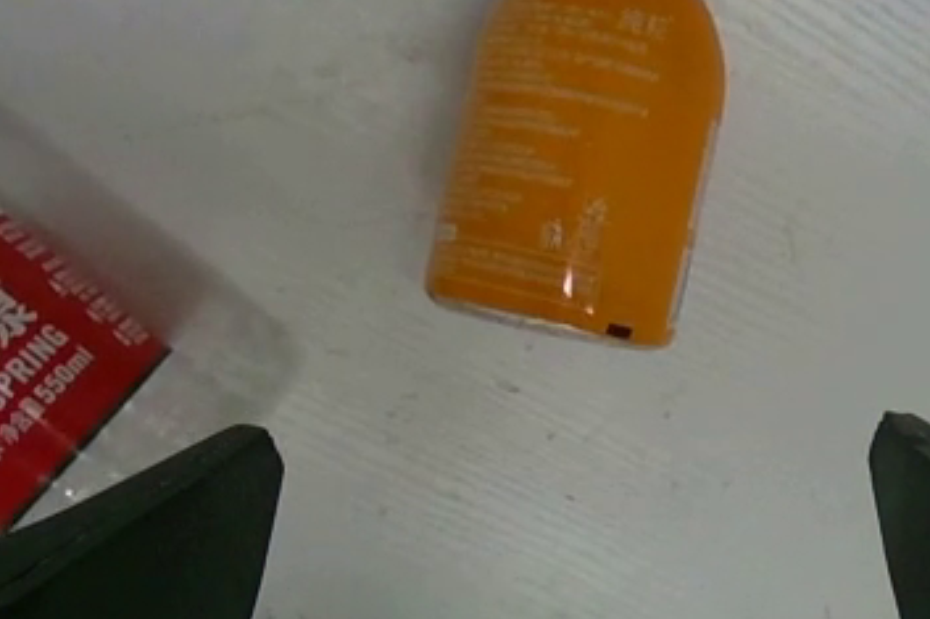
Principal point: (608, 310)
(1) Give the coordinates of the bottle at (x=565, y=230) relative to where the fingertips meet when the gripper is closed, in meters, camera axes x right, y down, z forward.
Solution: (-0.004, -0.036, 0.076)
